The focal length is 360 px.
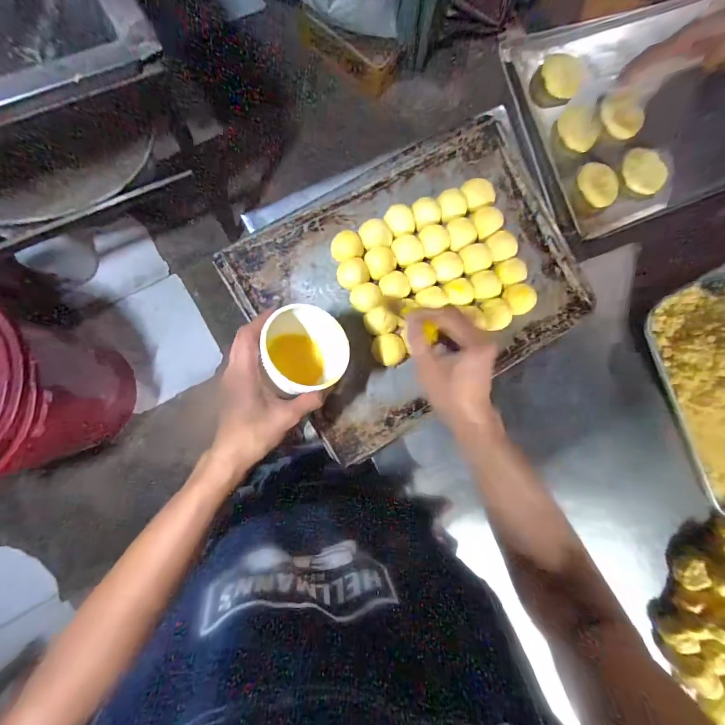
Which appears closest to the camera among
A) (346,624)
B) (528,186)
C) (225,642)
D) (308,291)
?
(225,642)

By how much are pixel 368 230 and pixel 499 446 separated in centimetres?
33.2

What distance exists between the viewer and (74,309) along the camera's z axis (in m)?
1.21

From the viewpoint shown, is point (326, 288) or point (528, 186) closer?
point (326, 288)

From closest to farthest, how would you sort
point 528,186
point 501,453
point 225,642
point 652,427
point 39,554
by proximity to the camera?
point 225,642 → point 501,453 → point 528,186 → point 652,427 → point 39,554

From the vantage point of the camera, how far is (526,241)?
55.3cm

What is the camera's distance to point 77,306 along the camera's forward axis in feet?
3.98

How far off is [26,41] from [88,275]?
726 millimetres

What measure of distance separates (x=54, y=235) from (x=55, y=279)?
0.454ft

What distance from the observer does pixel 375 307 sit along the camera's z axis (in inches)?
18.98

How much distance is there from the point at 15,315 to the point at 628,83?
63.39 inches

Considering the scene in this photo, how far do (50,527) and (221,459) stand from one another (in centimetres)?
138.9

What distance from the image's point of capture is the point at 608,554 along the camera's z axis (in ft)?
2.10

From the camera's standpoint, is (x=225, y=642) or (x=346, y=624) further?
(x=346, y=624)

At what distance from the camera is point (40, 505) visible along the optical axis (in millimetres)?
1231

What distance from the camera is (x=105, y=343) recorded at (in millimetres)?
1289

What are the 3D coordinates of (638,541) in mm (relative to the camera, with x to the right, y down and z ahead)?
(485, 313, 626)

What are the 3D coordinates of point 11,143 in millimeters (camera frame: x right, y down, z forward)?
(-868, -541, 883)

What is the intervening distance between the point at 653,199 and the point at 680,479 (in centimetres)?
47.1

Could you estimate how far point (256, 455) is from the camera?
0.36m

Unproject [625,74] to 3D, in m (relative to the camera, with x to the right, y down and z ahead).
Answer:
(0.430, -0.471, 0.583)

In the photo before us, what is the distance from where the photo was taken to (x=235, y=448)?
348 millimetres

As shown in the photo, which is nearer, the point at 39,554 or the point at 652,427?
the point at 652,427
